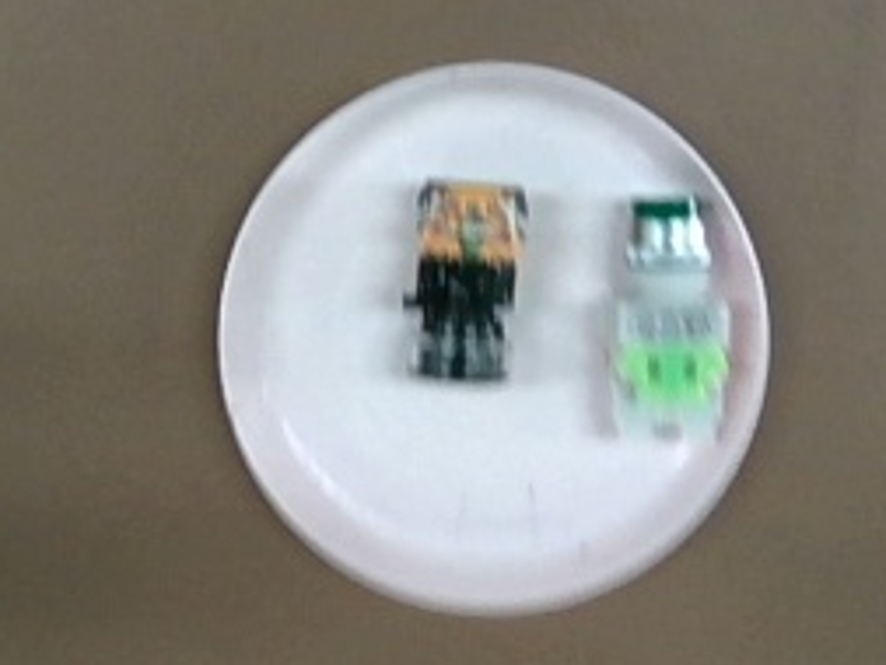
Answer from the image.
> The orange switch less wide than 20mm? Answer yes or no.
No
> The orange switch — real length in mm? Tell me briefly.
66mm or so.
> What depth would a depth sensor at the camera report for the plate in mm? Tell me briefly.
Somewhere near 472mm.
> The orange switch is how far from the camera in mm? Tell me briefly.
It's 448mm away.
